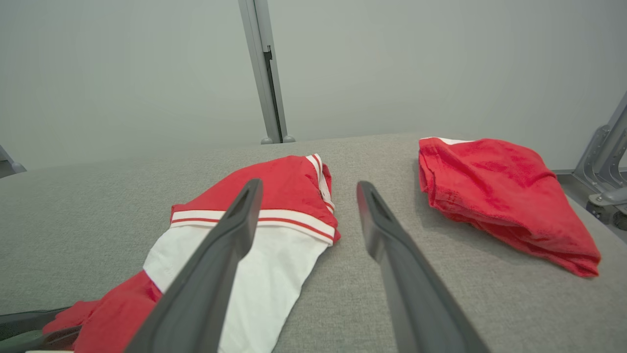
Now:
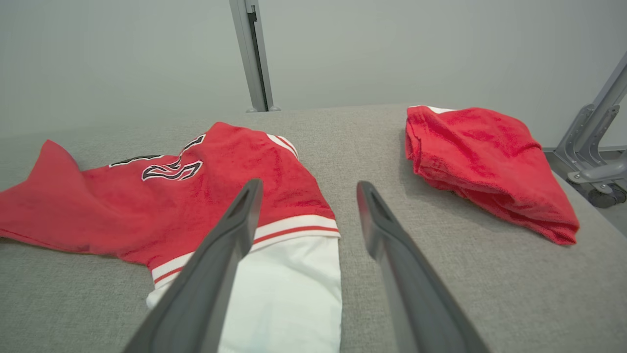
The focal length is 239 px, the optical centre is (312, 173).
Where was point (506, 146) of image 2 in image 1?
[520, 177]
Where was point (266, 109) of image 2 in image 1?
[281, 139]
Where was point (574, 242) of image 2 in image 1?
[596, 274]
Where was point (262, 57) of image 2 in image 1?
[277, 91]
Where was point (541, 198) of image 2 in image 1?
[559, 230]
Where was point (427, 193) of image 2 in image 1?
[443, 225]
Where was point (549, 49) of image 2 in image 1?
[557, 74]
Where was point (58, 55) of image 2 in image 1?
[89, 93]
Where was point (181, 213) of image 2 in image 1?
hidden
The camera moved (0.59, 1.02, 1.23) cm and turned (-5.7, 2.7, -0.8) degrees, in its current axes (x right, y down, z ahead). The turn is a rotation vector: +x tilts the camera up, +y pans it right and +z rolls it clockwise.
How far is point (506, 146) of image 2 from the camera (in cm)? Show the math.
In image 1: (520, 177)
Lens distortion: too large to triangulate
Depth by eye ≈ 26.2 cm
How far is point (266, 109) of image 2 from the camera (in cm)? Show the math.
In image 1: (281, 139)
Lens distortion: small
With the camera's turn undone = (281, 139) rotated by (5.7, -2.7, 0.8) degrees = (269, 113)
Shift in y = 113 - 109 = 4 px, too small to triangulate
Depth by eye ≈ 74.0 cm
